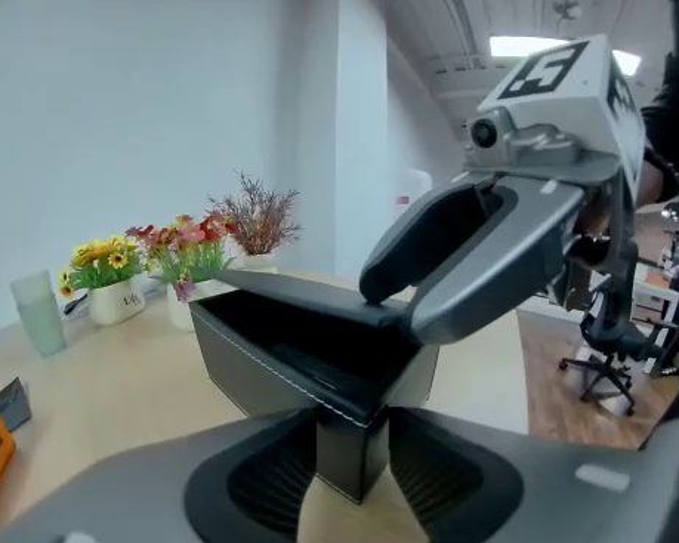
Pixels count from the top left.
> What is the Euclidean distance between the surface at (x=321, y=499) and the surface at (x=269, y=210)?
Around 59.4 cm, point to point.
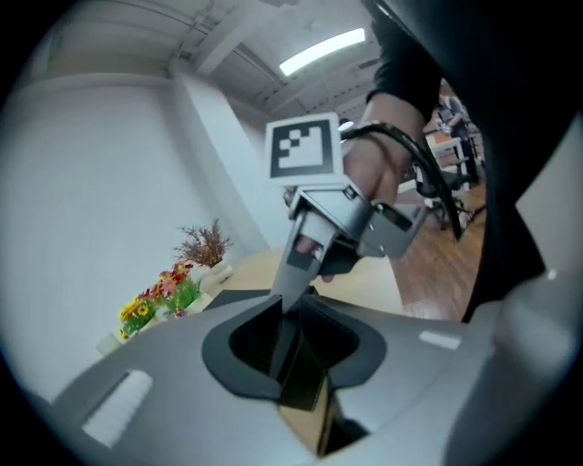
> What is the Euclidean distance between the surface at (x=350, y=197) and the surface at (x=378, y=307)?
Around 17.7 cm, point to point.
